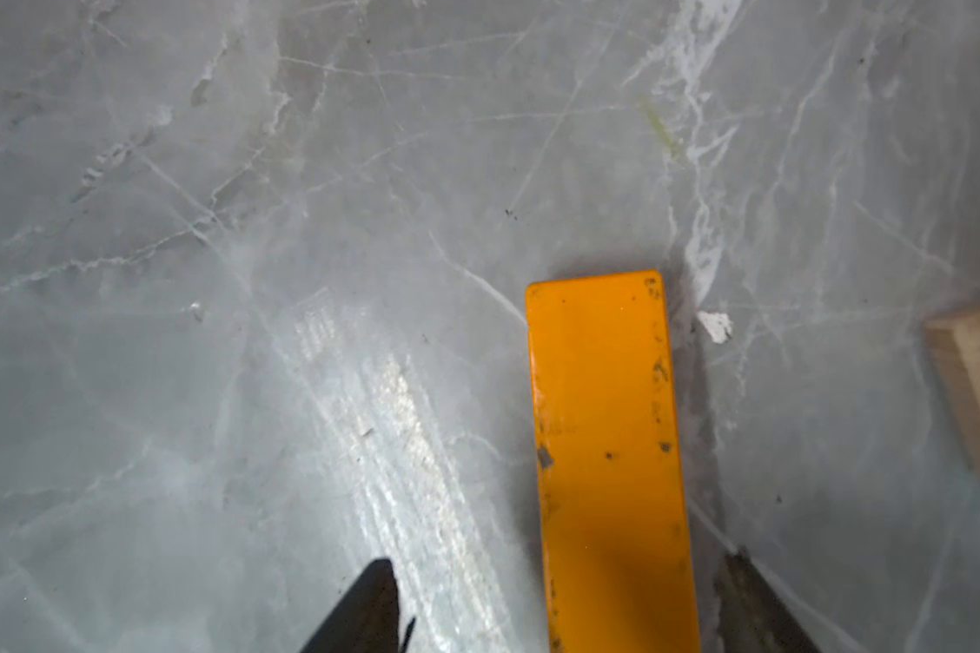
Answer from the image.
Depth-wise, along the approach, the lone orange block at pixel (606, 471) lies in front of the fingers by 2.2 centimetres.
